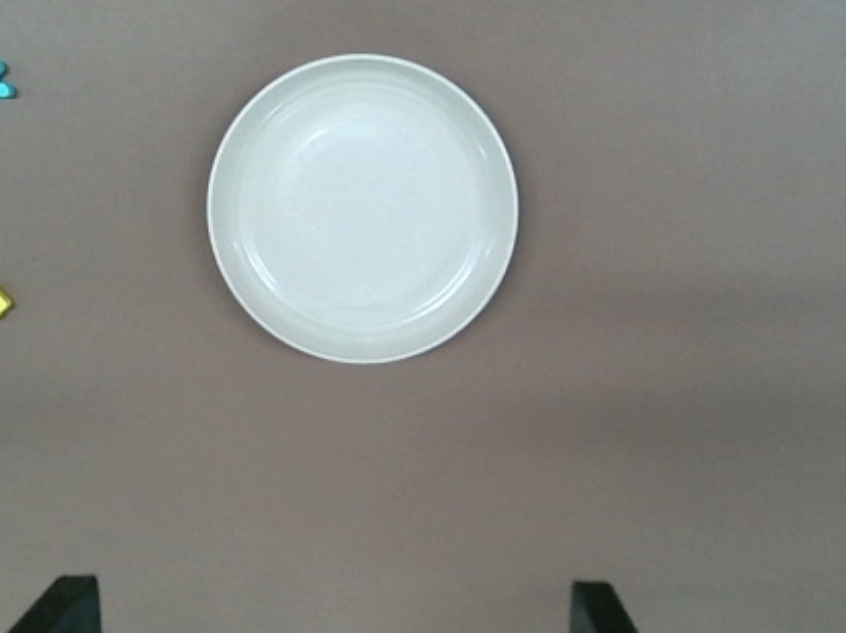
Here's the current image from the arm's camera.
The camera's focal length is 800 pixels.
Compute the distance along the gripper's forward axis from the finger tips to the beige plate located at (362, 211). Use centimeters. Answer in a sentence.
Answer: The approach depth from the fingertips to the beige plate located at (362, 211) is about 37.8 cm.
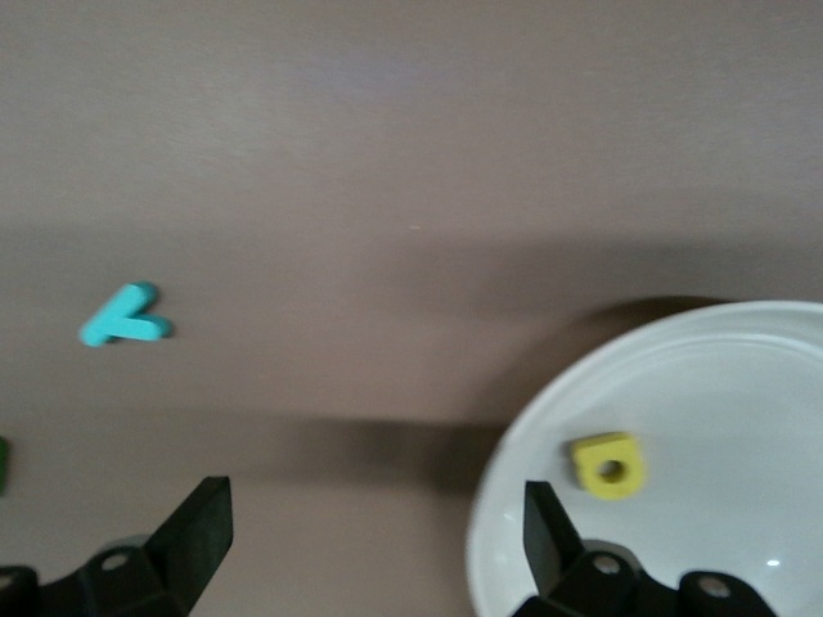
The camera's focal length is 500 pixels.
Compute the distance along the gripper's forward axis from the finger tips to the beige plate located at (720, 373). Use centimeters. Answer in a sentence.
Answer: The approach depth from the fingertips to the beige plate located at (720, 373) is about 2.7 cm.
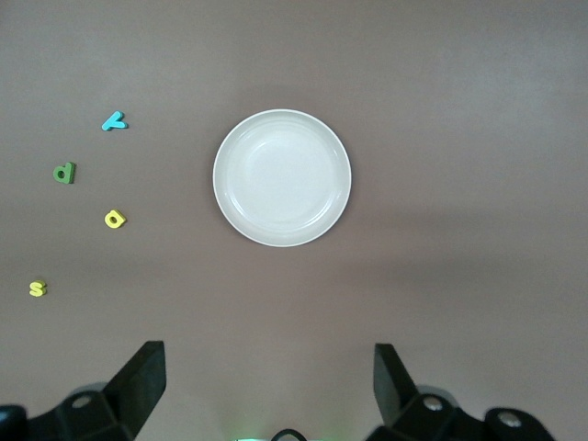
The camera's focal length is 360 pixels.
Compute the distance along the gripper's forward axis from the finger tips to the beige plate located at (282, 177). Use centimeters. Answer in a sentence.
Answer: The approach depth from the fingertips to the beige plate located at (282, 177) is about 37.8 cm.
